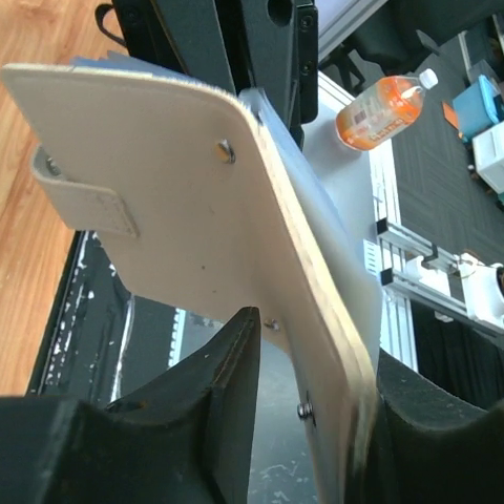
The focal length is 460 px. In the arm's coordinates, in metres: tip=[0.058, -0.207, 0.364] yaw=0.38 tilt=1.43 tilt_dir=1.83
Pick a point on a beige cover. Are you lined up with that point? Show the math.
Beige cover: pixel (196, 217)
Where the gripper would land if it went straight down: (32, 430)
Gap right in the image ≈ -0.040 m (measured parallel to the ground, though from here the point appears right of the landing spot)
Gap up in the image ≈ 0.019 m
Image right, in the arm's axes = (cos(yaw), sin(yaw)) = (cos(0.38), sin(0.38)) = (0.929, 0.371)
Image up, in the arm's axes = (-sin(yaw), cos(yaw)) = (-0.371, 0.929)
Move = gap right × image right + gap up × image up = -0.040 × (0.929, 0.371) + 0.019 × (-0.371, 0.929) = (-0.044, 0.003) m
New position = tip + move = (0.058, -0.207) + (-0.044, 0.003) = (0.014, -0.204) m
Distance to move = √((-0.044)² + 0.003²) = 0.044 m
Lined up (within 0.02 m)? 0.044 ≥ 0.02, so no
